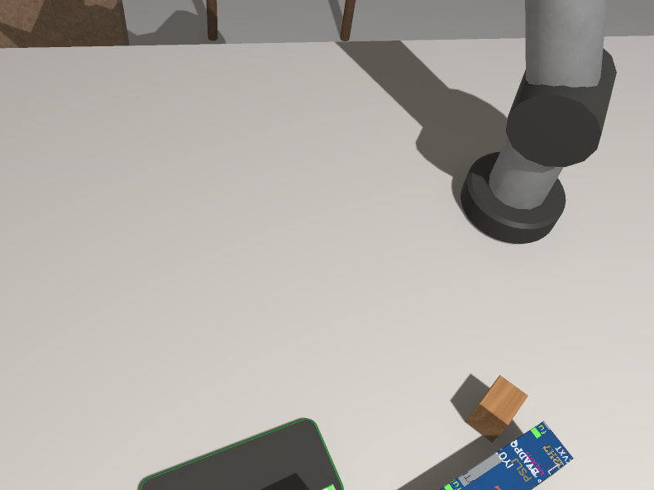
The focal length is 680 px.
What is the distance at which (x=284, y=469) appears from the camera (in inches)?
22.28

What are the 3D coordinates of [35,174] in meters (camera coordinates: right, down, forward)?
(-0.311, -0.075, 0.723)

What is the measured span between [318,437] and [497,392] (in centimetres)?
15.8

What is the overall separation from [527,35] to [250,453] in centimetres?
42.8

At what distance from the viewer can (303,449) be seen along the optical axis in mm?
577

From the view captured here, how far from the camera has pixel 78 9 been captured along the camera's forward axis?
147.9 cm

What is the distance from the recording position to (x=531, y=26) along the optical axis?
22.48 inches

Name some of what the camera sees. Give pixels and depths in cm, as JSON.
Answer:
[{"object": "block", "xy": [496, 409], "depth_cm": 57.6}]

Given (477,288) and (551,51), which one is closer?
(551,51)

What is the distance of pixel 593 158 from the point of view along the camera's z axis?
82.7cm

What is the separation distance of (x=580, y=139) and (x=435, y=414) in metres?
0.279

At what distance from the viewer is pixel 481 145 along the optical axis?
82.0cm

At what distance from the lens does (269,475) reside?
56.2cm

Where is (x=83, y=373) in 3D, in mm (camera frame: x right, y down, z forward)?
(-216, 114, 604)

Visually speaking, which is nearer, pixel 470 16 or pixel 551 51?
pixel 551 51

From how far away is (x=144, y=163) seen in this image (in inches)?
29.46

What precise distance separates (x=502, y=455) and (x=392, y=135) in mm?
403

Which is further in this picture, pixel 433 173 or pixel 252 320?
pixel 433 173
